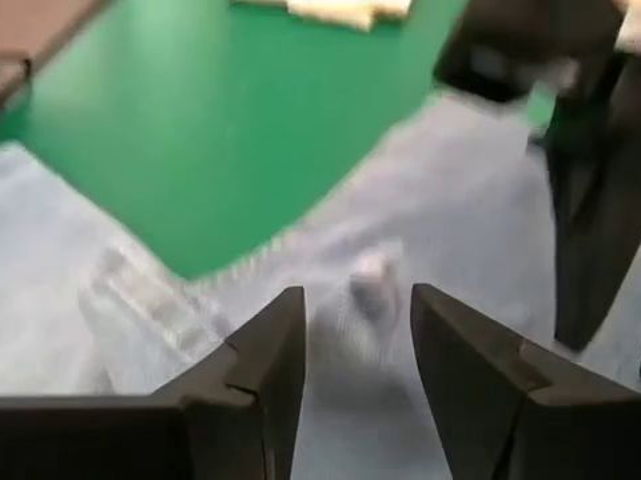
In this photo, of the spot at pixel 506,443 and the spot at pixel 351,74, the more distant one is the spot at pixel 351,74.
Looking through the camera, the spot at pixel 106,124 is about 36.5 centimetres away.
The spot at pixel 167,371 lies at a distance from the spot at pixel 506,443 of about 21.5 centimetres.
